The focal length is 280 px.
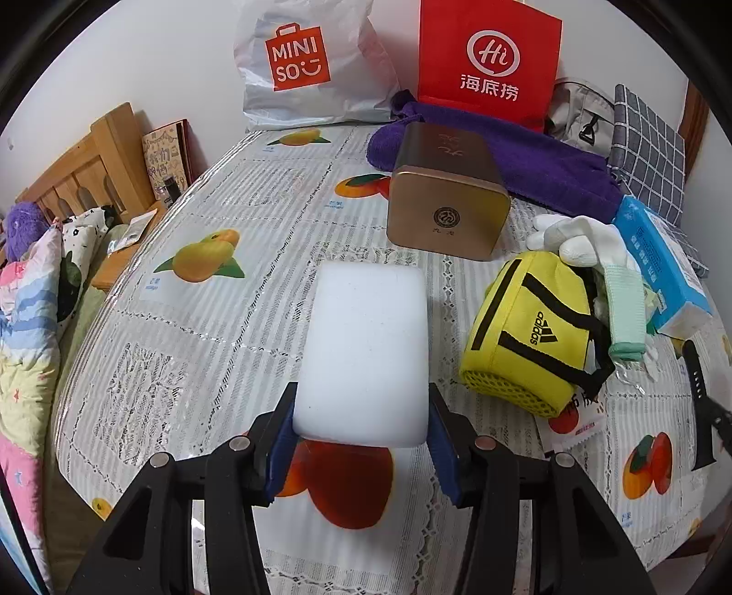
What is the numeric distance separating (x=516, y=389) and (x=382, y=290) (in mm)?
79

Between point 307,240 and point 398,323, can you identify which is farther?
point 307,240

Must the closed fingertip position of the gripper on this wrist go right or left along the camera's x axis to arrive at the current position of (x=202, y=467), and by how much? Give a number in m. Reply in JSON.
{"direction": "left", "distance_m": 0.048}

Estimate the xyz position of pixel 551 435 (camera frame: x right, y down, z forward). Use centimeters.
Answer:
(10.8, 6.7, 12.4)

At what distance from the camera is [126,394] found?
135 mm

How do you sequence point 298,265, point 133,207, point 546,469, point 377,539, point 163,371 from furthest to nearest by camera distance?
1. point 133,207
2. point 298,265
3. point 163,371
4. point 377,539
5. point 546,469

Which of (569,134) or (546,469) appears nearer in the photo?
(546,469)

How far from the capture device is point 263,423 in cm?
8.5

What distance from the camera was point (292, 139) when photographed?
326 mm

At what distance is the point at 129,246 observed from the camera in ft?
1.601

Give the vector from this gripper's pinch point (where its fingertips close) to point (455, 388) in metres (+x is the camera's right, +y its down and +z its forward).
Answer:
(0.051, 0.003, 0.013)

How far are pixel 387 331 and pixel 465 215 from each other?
0.362 feet

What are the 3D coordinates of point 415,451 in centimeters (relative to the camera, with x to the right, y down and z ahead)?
(2.6, 6.6, 12.6)

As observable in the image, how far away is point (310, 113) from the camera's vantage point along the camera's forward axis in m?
0.333

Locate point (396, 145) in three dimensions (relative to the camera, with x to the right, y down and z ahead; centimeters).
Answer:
(3.5, -17.3, 24.3)

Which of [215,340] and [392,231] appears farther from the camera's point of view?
[392,231]

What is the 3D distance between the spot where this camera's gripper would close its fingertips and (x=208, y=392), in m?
0.089

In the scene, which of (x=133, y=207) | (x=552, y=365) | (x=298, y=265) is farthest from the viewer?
(x=133, y=207)

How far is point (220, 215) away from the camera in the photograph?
23.5cm

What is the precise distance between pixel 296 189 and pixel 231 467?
0.838 feet

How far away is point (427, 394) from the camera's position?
0.100 metres

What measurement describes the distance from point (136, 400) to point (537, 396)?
231 millimetres

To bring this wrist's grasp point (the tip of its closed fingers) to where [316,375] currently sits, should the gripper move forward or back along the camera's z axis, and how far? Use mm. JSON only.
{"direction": "back", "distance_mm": 29}

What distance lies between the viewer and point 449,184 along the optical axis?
0.154 metres

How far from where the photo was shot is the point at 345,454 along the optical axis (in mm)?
125

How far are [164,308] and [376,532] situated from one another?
20.0 centimetres

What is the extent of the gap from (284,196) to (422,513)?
10.68 inches
